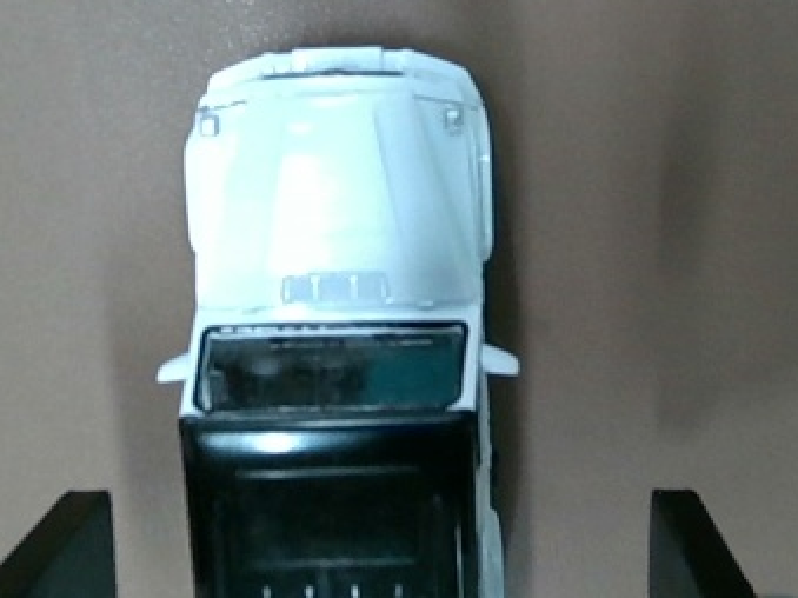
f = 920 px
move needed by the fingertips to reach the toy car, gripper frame Left: 5 mm, then up: 35 mm, then back: 25 mm.
